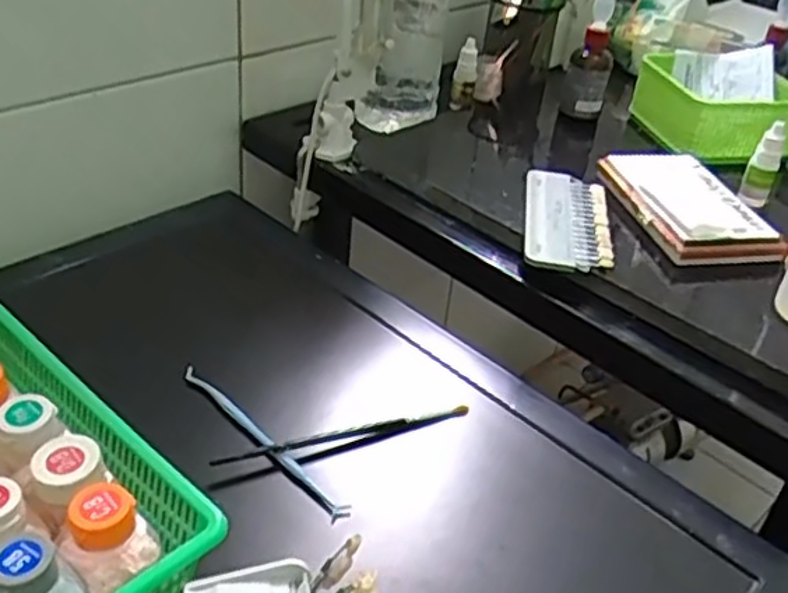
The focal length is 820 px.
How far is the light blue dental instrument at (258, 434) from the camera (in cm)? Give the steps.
Endpoints: (184, 373), (347, 518)
Physical span ≈ 14.3 cm
Apparent span = √((347 - 184)² + (518 - 373)²) = 218 px
Depth = focal length × physical span / apparent span = 820 × 14.3 / 218 = 53.8 cm
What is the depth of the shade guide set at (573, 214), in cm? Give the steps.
Endpoints: (567, 174), (567, 271)
Physical span ≈ 7.9 cm
Apparent span = 271 - 174 = 97 px
Depth = focal length × physical span / apparent span = 820 × 7.9 / 97 = 66.8 cm
